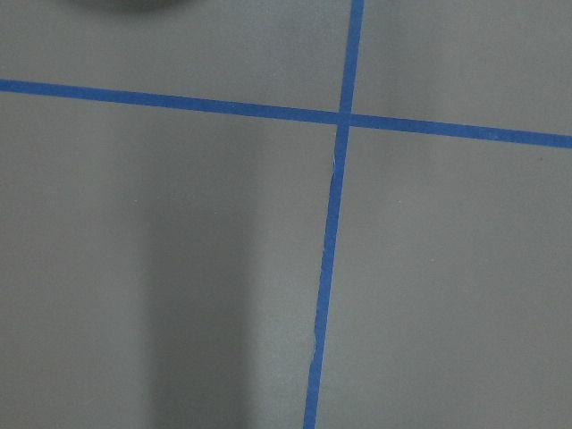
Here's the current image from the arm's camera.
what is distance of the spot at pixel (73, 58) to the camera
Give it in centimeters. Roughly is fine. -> 35 centimeters, roughly.
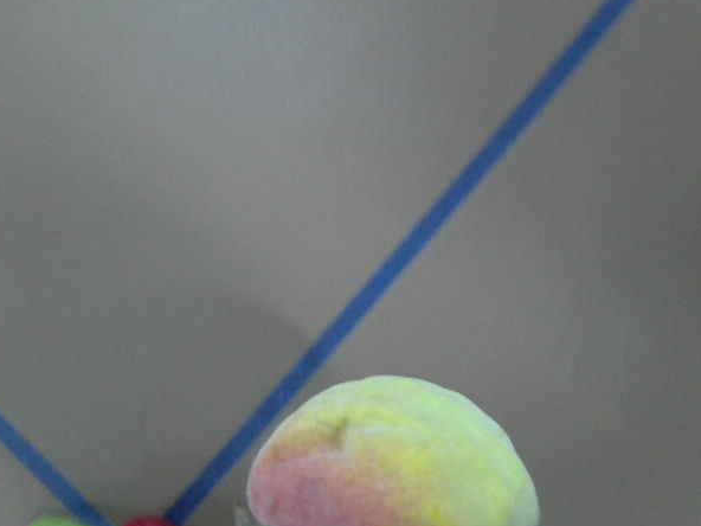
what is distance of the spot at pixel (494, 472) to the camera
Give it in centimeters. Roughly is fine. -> 15 centimeters, roughly.
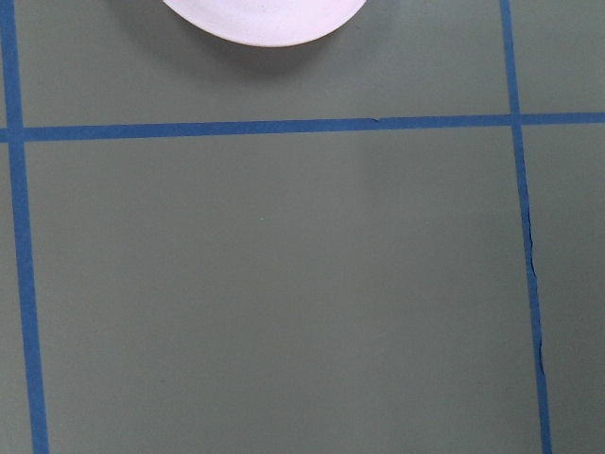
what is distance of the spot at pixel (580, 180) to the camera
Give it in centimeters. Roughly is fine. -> 41 centimeters, roughly.
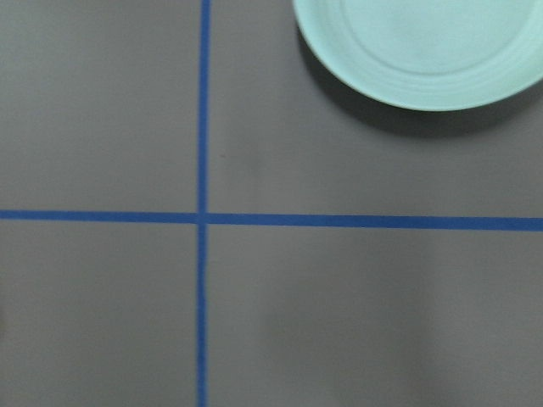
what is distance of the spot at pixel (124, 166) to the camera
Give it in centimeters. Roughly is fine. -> 39 centimeters, roughly.
